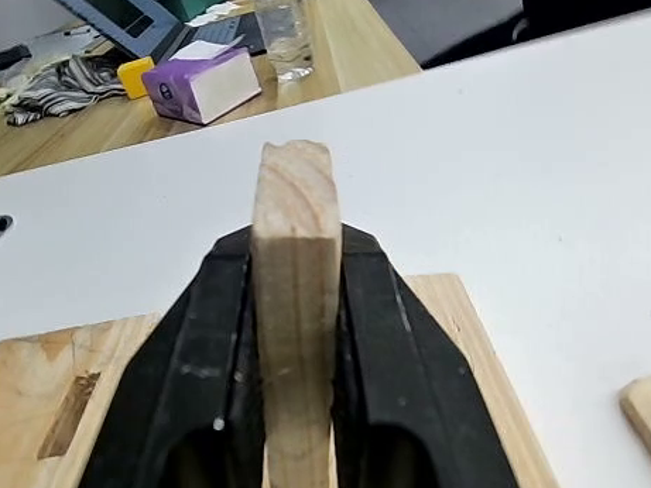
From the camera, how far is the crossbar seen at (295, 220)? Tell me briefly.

Maybe 2.6 inches.

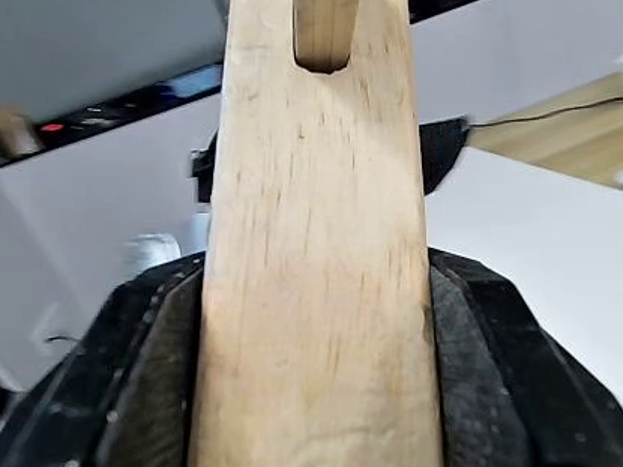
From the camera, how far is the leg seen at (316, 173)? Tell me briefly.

Maybe 3.6 inches.

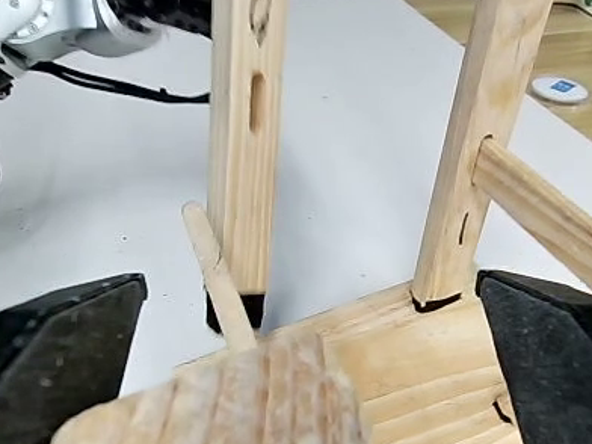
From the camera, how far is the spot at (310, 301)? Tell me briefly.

Maybe 14.7 inches.

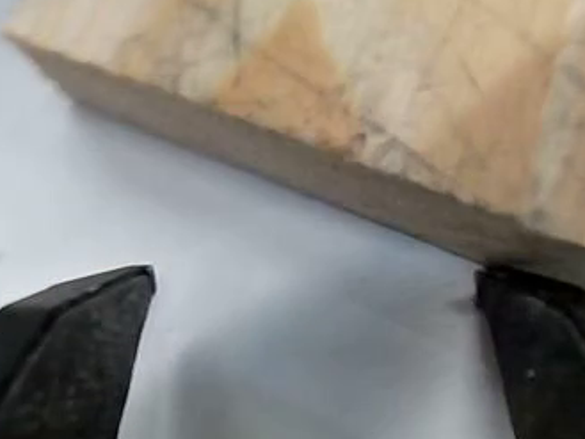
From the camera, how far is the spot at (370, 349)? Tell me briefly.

Maybe 3.9 inches.

